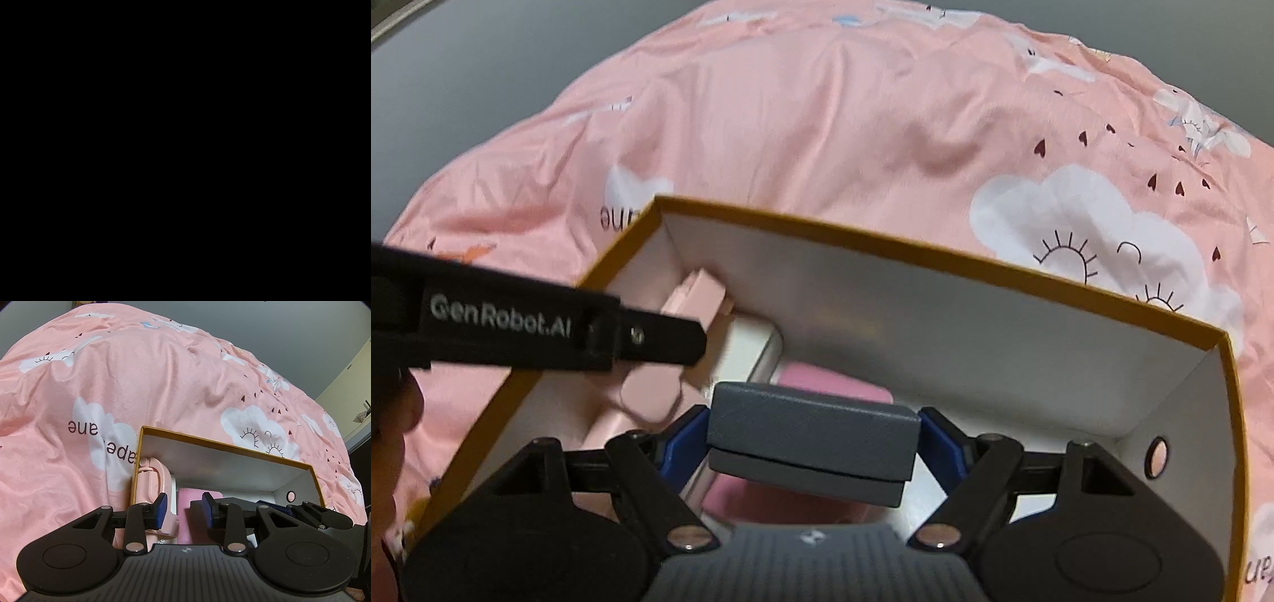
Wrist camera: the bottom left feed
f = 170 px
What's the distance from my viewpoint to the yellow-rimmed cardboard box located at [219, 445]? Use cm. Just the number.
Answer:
20.3
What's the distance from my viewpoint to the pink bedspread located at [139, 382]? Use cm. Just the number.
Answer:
25.7
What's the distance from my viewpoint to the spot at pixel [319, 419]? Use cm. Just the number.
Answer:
74.9
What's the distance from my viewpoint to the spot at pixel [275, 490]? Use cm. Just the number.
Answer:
33.2
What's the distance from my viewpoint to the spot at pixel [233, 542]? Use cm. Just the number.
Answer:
6.3
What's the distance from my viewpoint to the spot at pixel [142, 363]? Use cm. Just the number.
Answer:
26.7
